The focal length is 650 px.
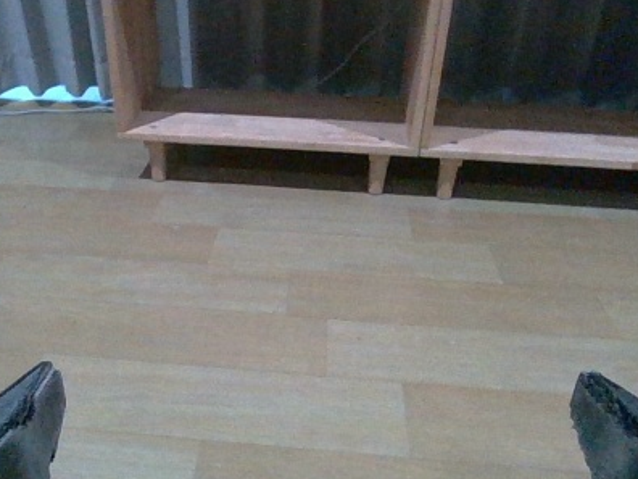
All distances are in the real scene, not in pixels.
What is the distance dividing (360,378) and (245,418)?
0.548ft

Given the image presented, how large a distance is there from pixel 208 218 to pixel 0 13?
910 millimetres

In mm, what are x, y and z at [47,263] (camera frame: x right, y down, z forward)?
(-452, 40, 1032)

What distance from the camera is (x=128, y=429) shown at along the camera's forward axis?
743 millimetres

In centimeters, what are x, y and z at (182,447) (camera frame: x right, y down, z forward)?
(-15.8, 24.1, 72.8)

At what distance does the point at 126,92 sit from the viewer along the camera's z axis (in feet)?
4.21

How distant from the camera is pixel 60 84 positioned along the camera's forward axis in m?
1.73

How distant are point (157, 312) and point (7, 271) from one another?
10.90 inches

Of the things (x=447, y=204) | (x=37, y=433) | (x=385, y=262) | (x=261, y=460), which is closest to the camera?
(x=37, y=433)

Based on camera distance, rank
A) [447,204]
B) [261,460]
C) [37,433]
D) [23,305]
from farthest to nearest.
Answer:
1. [447,204]
2. [23,305]
3. [261,460]
4. [37,433]

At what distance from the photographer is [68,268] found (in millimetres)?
1022

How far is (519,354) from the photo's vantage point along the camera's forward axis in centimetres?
92.5

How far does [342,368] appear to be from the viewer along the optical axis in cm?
86.8

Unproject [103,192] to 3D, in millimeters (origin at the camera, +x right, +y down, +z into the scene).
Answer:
(-436, -95, 1270)

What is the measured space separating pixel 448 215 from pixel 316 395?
1.883 feet

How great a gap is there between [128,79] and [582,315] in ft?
3.06

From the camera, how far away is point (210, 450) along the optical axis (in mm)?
730

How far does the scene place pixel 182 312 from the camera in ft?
3.11

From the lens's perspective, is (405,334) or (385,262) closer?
(405,334)

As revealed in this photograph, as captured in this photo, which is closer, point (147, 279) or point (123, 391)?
point (123, 391)

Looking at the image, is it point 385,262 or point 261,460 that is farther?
point 385,262

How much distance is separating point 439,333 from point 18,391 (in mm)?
897

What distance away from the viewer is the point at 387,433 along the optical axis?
0.78 meters
